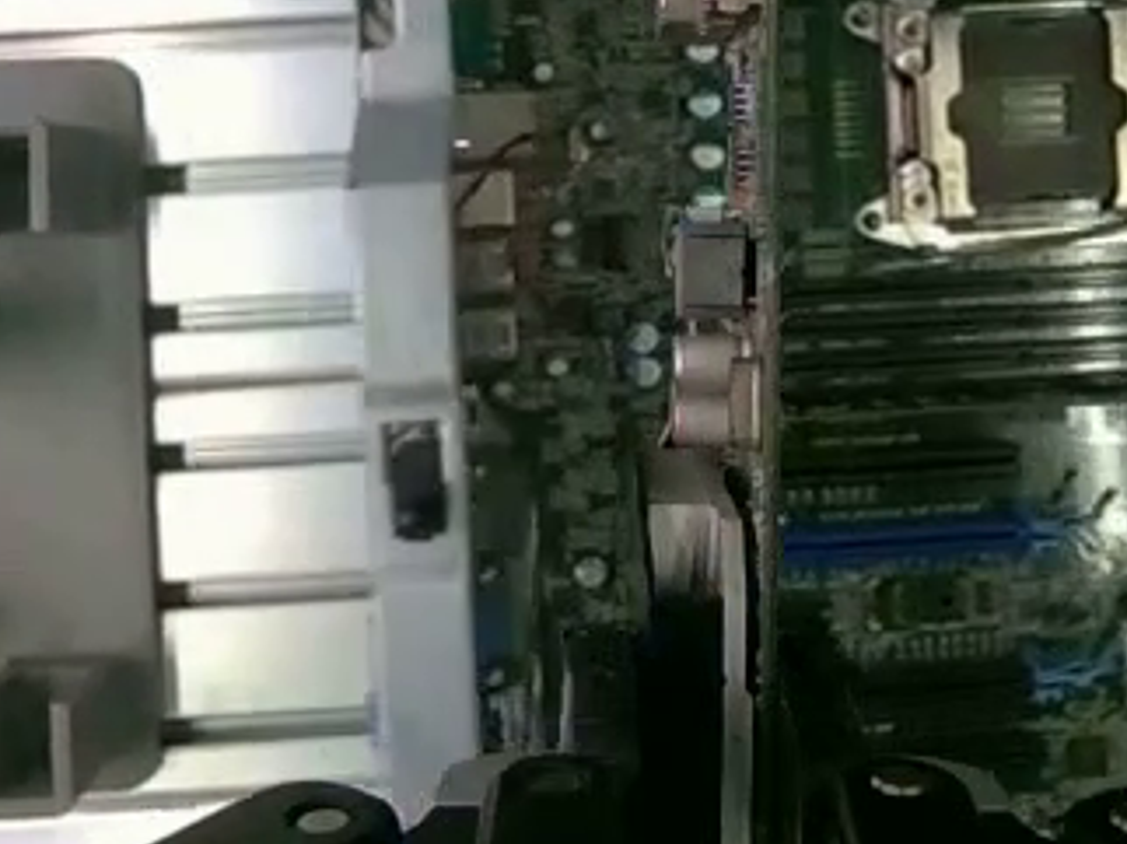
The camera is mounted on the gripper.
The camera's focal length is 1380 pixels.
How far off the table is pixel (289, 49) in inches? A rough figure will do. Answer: 0 in
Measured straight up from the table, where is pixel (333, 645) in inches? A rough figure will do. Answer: 0 in
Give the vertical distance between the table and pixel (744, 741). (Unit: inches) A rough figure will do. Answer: 10 in
